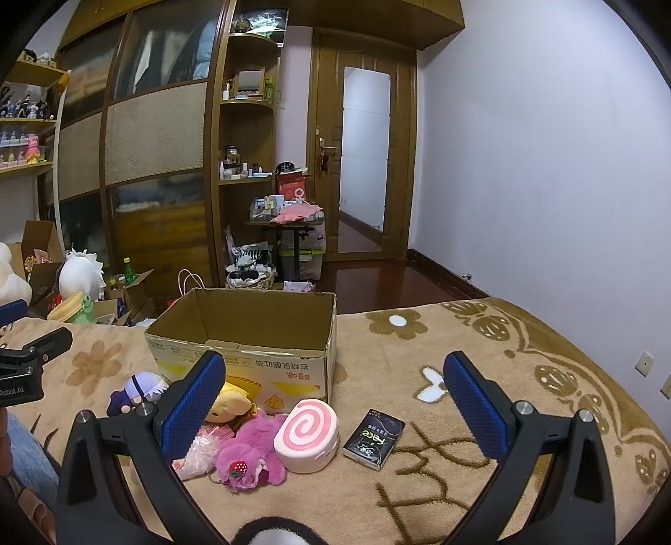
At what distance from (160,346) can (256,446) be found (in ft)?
0.542

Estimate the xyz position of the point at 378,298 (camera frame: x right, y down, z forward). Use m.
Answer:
(0.271, 0.128, 1.605)

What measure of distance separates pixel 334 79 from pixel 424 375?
202.7 cm

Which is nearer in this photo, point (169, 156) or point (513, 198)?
point (169, 156)

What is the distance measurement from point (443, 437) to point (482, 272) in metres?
1.466

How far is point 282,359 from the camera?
0.800 ft

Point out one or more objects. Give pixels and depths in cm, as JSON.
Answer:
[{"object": "pink swirl roll cushion", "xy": [307, 436], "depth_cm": 21.5}, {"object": "magenta plush", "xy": [248, 452], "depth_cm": 20.1}]

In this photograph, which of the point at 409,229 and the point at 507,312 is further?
the point at 409,229

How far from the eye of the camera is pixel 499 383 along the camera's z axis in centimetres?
30.5

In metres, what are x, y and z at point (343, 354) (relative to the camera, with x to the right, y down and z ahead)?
(0.014, 0.123, 0.402)

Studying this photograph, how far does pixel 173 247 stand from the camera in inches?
49.54

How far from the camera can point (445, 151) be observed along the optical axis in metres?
1.628

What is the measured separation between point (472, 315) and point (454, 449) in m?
0.332

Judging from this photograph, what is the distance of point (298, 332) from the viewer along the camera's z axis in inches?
15.53

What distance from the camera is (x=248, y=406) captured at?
23.5 cm

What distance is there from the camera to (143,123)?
2.865 feet

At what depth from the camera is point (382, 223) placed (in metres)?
2.130
